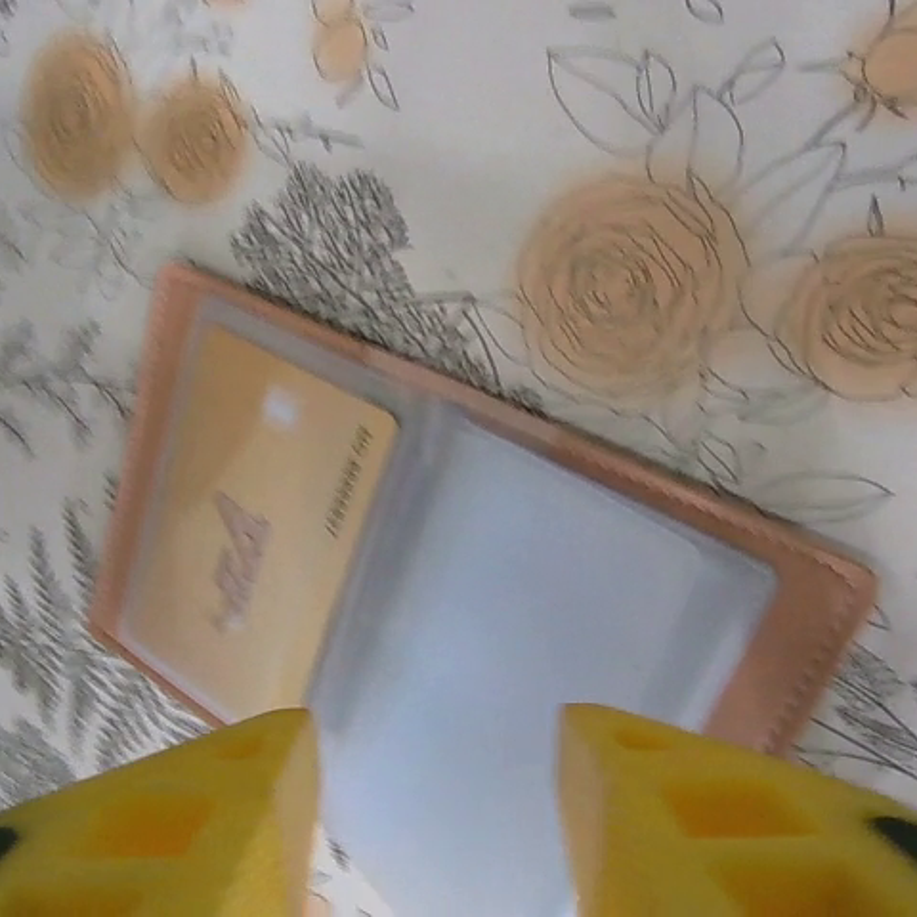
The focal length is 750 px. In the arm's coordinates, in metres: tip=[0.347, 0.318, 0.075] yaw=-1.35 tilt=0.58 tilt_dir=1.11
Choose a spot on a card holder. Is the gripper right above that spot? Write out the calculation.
Card holder: pixel (524, 572)
Spot straight below the gripper: (572, 616)
Offset right in the picture: about -0.009 m
Offset up in the picture: about 0.008 m
Picture right, in the arm's axes = (cos(yaw), sin(yaw)) = (cos(-1.35), sin(-1.35)) = (0.219, -0.976)
Picture up, in the arm's axes = (-sin(yaw), cos(yaw)) = (0.976, 0.219)
Move = offset right * picture right + offset up * picture up = -0.009 * (0.219, -0.976) + 0.008 * (0.976, 0.219) = (0.006, 0.011) m
Target = tip + move = (0.347, 0.318) + (0.006, 0.011) = (0.353, 0.329) m
Distance to move = sqrt(0.006^2 + 0.011^2) = 0.013 m
Lined up (within 0.02 m)? 0.013 < 0.02, so yes
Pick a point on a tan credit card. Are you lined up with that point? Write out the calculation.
Tan credit card: pixel (277, 453)
Spot straight below the gripper: (572, 616)
Offset right in the picture: about -0.067 m
Offset up in the picture: about 0.030 m
Picture right, in the arm's axes = (cos(yaw), sin(yaw)) = (cos(-1.35), sin(-1.35)) = (0.219, -0.976)
Picture up, in the arm's axes = (-sin(yaw), cos(yaw)) = (0.976, 0.219)
Move = offset right * picture right + offset up * picture up = -0.067 * (0.219, -0.976) + 0.030 * (0.976, 0.219) = (0.015, 0.072) m
Target = tip + move = (0.347, 0.318) + (0.015, 0.072) = (0.362, 0.390) m
Distance to move = sqrt(0.015^2 + 0.072^2) = 0.074 m
Lined up (within 0.02 m)? 0.074 >= 0.02, so no
